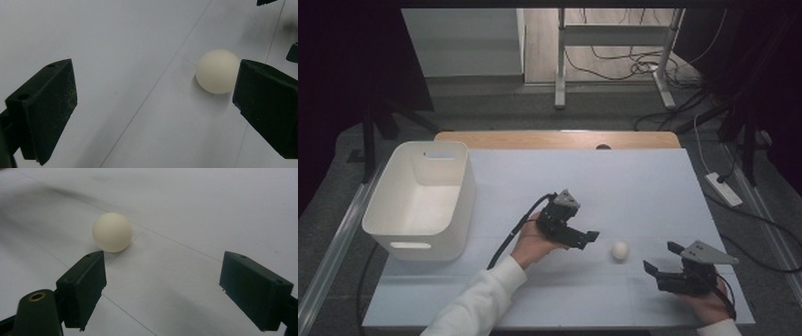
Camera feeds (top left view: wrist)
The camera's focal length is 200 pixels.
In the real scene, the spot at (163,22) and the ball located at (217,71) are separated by 4 in, point to point.
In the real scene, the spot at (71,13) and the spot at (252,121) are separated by 8 in, point to point.
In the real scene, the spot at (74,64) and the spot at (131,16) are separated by 4 in, point to point.
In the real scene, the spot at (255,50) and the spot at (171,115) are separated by 6 in, point to point.
